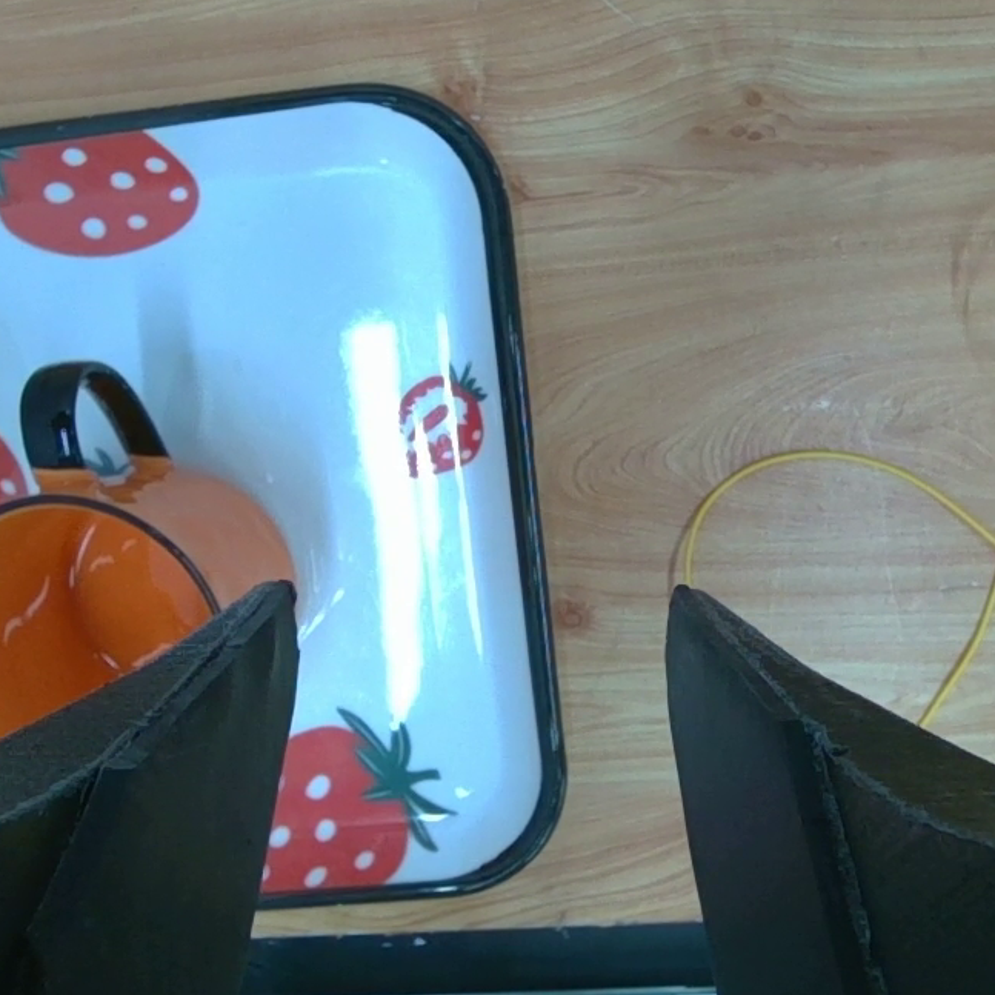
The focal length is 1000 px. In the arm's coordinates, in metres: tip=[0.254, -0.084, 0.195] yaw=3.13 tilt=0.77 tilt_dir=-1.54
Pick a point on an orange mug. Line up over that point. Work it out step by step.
Orange mug: at (79, 575)
Going straight down, the gripper lands at: (511, 488)
Gap right in the image ≈ -0.145 m
Gap up in the image ≈ -0.031 m
Image right, in the arm's axes = (cos(yaw), sin(yaw)) = (cos(3.13), sin(3.13)) = (-1.000, 0.012)
Image up, in the arm's axes = (-sin(yaw), cos(yaw)) = (-0.012, -1.000)
Move = gap right * image right + gap up * image up = -0.145 * (-1.000, 0.012) + (-0.031) * (-0.012, -1.000) = (0.145, 0.029) m
Target = tip + move = (0.254, -0.084) + (0.145, 0.029) = (0.399, -0.055) m
Distance to move = sqrt(0.145^2 + 0.029^2) = 0.148 m
Lined up to begin with (within 0.02 m)? 0.148 >= 0.02, so no
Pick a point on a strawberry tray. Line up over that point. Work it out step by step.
Strawberry tray: at (249, 249)
Going straight down, the gripper lands at: (511, 488)
Gap right in the image ≈ -0.086 m
Gap up in the image ≈ 0.077 m
Image right, in the arm's axes = (cos(yaw), sin(yaw)) = (cos(3.13), sin(3.13)) = (-1.000, 0.012)
Image up, in the arm's axes = (-sin(yaw), cos(yaw)) = (-0.012, -1.000)
Move = gap right * image right + gap up * image up = -0.086 * (-1.000, 0.012) + 0.077 * (-0.012, -1.000) = (0.085, -0.078) m
Target = tip + move = (0.254, -0.084) + (0.085, -0.078) = (0.339, -0.162) m
Distance to move = sqrt(0.085^2 + (-0.078)^2) = 0.115 m
Lined up to begin with (within 0.02 m)? 0.115 >= 0.02, so no
